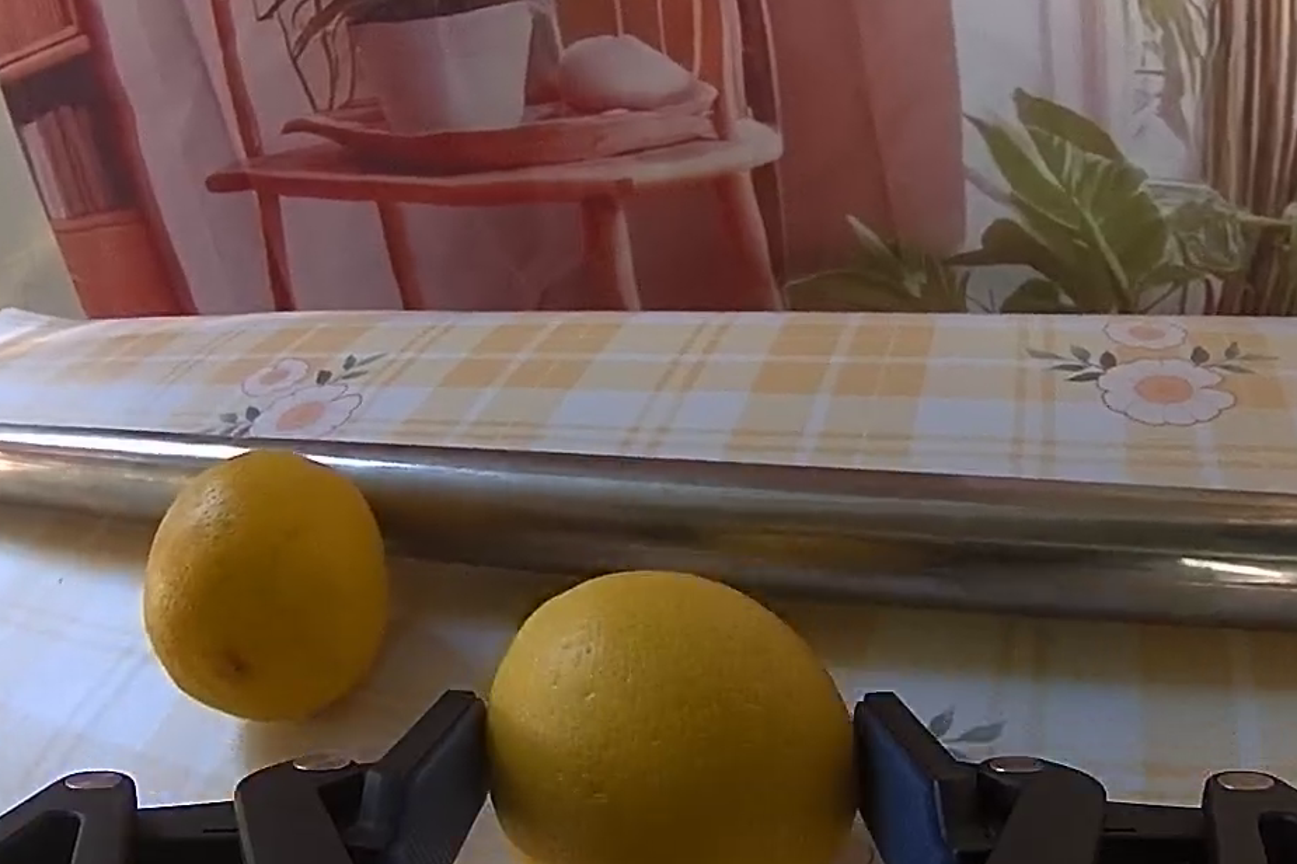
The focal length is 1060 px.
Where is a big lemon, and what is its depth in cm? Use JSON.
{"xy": [668, 739], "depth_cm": 11.6}
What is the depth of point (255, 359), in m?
0.382
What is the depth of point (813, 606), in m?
0.219
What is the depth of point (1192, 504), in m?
0.187
